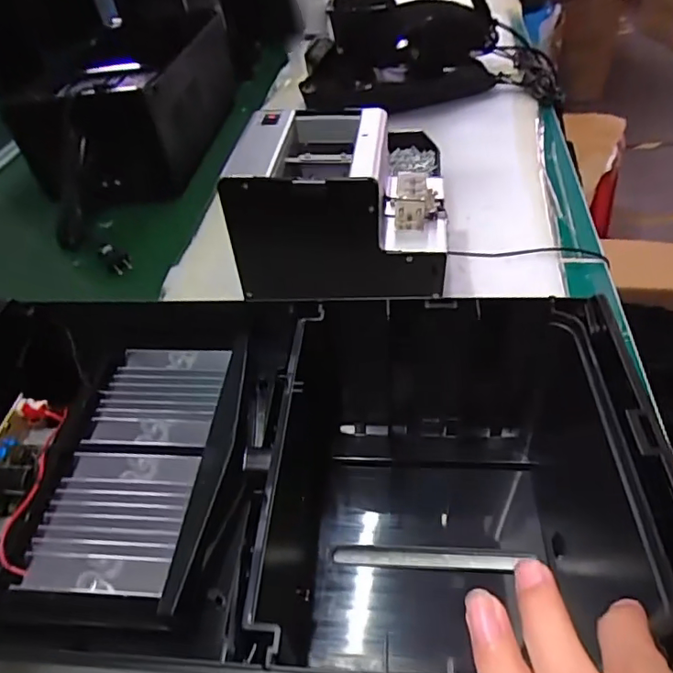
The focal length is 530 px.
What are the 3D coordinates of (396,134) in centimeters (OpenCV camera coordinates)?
(6.8, -22.9, 61.3)

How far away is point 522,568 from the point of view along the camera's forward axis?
0.19m

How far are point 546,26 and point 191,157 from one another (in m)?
1.87

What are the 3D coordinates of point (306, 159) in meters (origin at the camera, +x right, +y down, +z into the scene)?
(-0.025, -0.149, 0.452)

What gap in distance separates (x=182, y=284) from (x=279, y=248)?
6.35 inches

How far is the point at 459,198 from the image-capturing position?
2.002ft

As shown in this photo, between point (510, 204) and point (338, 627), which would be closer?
point (338, 627)

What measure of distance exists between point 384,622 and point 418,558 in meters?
0.04

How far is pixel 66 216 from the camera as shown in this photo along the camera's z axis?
657mm

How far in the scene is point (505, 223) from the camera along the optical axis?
0.59 meters

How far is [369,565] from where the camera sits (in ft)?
1.05

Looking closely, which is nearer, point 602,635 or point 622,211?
point 602,635

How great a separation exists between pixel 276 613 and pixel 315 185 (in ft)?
0.95

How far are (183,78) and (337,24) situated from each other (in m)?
0.36

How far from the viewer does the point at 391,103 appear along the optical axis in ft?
2.55

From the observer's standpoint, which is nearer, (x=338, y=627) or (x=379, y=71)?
(x=338, y=627)

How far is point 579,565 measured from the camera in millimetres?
316

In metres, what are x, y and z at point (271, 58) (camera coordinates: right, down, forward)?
(-0.131, -0.565, 1.101)

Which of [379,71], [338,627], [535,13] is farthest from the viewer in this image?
[535,13]

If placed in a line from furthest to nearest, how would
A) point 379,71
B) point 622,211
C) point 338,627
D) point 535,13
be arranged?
point 535,13 > point 622,211 > point 379,71 > point 338,627

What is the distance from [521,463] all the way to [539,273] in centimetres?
23.3

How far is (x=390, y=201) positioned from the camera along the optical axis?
1.615 ft

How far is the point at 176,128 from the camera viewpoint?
69.2cm
